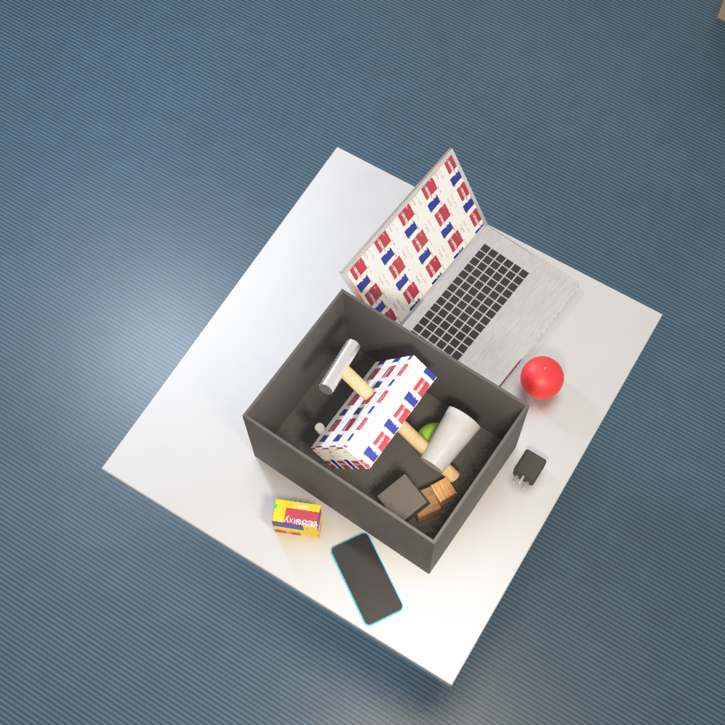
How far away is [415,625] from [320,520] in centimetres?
25.5

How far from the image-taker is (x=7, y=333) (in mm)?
3159

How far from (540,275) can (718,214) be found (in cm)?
115.6

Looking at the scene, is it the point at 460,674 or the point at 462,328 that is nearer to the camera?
the point at 462,328

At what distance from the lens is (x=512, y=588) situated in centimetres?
286.5

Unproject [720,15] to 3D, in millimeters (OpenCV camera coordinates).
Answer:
(1089, -1056, 3528)

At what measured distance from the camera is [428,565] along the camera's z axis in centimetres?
206.6

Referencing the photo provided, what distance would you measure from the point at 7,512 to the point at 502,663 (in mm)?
1301

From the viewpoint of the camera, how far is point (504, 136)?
3388mm

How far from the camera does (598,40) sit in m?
3.52

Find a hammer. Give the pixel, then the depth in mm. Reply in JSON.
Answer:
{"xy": [366, 392], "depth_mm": 2053}

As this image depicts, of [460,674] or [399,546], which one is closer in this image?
[399,546]

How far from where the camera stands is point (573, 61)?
3490 millimetres

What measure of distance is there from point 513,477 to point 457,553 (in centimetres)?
18.3

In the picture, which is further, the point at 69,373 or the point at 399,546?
the point at 69,373

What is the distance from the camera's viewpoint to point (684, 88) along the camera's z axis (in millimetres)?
3446

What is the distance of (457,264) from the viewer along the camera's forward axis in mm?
2359

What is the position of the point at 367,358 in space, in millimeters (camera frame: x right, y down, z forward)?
(11, -8, 2290)
